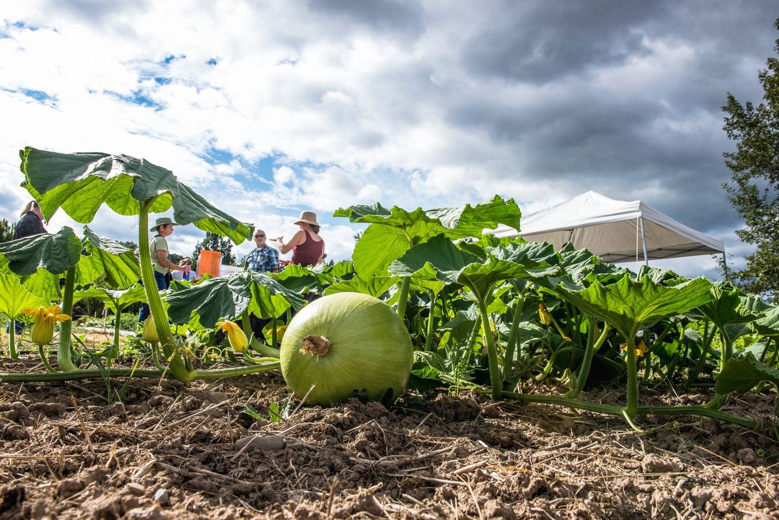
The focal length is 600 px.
[request] closest to cam between the small rock @ 261,443 and the unripe green pumpkin?
[reply] the small rock
[request] Given pixel 330,389 and pixel 124,266, return the one closer to the camera.
[reply] pixel 330,389
[request] How far does the green plant stalk @ 639,410 lie from the point of view of this shot in m?
[reply] ~1.20 m
[request] Looking at this photo, would you say pixel 361,382 is nearer to the camera than pixel 681,352?
[reply] yes
